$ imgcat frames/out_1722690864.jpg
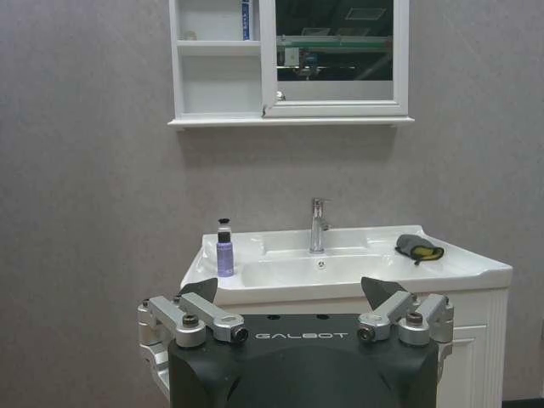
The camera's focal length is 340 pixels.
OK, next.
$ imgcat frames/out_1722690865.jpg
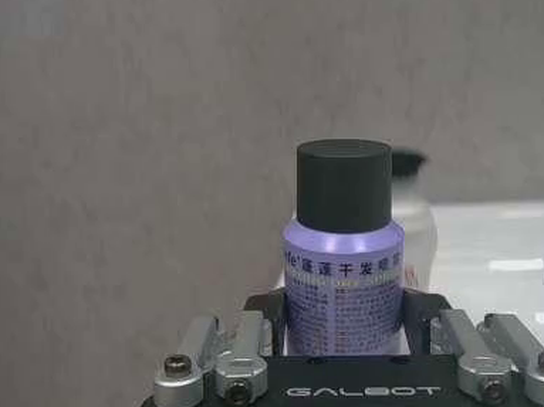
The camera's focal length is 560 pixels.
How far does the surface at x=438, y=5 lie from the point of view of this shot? Around 459 mm
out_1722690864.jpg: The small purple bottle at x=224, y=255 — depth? Around 620 mm
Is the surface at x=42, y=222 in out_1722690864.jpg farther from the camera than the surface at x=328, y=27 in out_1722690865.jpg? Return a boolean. True
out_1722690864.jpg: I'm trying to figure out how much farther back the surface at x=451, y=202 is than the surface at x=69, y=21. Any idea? Around 118 mm
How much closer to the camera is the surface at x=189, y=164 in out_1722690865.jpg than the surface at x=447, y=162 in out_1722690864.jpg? 234 mm
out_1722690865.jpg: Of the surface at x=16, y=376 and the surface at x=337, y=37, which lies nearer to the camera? The surface at x=337, y=37
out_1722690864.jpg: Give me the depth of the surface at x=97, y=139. Around 708 mm
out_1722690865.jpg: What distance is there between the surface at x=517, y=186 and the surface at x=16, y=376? Around 577 mm
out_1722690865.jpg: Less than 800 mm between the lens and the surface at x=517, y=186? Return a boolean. True
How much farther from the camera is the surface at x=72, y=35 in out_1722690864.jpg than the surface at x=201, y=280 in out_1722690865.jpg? 97 mm
